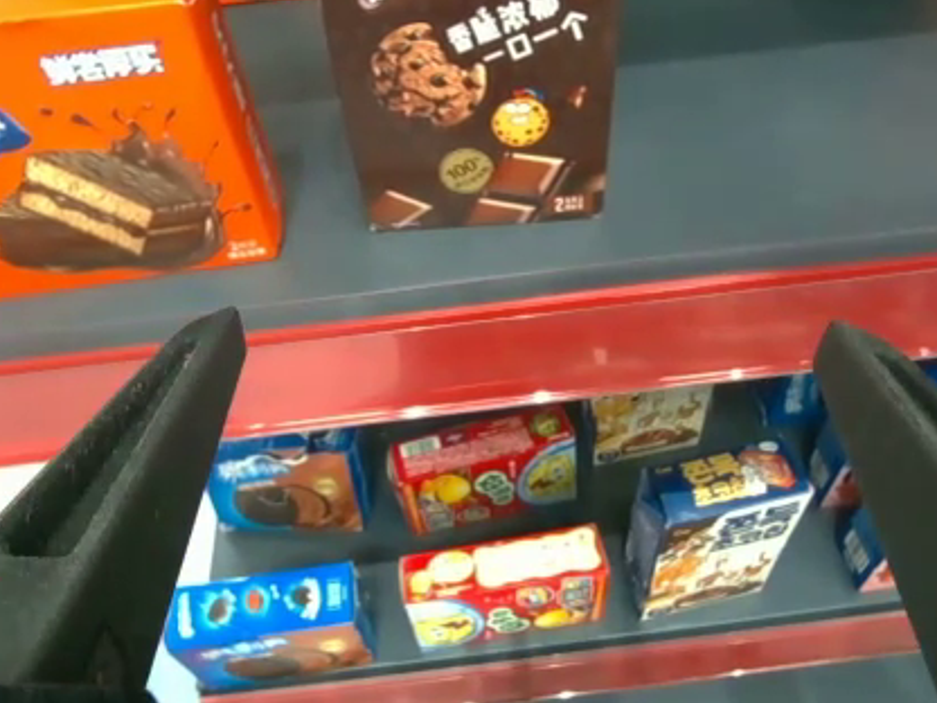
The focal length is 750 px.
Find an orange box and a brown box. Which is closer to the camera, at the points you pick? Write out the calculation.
Orange box: at (498, 589), depth ~ 49.1 cm
Brown box: at (474, 48), depth ~ 20.5 cm
Comparison: 20.5 < 49.1
Closer: brown box
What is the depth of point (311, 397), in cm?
25.1
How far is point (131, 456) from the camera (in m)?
0.092
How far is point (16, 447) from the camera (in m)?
0.253
